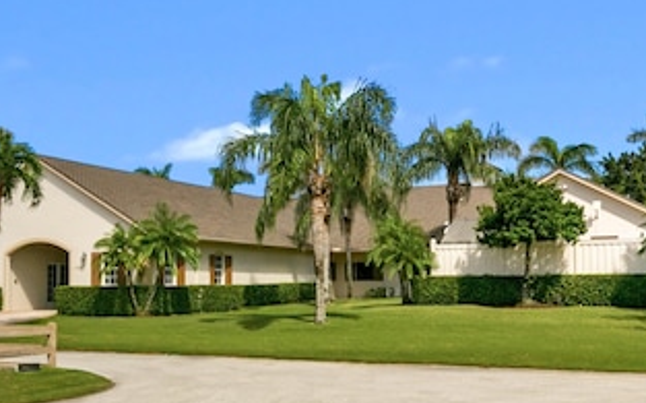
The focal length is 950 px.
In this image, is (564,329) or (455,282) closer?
(564,329)

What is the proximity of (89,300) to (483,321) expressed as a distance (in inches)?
659

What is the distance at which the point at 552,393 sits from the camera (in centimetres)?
1611

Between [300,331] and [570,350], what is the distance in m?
9.50

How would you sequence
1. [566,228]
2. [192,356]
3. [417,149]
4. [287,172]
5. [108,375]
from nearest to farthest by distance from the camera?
[108,375], [192,356], [287,172], [566,228], [417,149]

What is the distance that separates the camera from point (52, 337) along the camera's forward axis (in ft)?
63.5

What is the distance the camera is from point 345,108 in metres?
32.7

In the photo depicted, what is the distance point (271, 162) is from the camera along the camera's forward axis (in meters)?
32.1

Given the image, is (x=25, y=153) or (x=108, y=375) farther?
(x=25, y=153)

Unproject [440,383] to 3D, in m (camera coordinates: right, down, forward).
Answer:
(2.16, 3.37, 17.67)

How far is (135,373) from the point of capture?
19.7 m

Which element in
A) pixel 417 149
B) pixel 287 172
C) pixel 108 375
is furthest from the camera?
pixel 417 149

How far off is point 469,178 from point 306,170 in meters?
23.4

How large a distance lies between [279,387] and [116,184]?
30.7 meters

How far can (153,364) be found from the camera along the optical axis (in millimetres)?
21606

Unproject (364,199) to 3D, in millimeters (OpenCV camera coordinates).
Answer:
(1874, -81, 44228)

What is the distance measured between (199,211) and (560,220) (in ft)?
57.4

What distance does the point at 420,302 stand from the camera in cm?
4449

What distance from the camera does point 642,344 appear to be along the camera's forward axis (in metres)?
27.8

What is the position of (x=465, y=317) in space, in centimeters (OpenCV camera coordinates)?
(549, 450, 3720)

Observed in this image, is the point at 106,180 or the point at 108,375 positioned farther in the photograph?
the point at 106,180

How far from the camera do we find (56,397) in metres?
15.3

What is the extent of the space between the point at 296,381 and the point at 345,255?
3551 cm
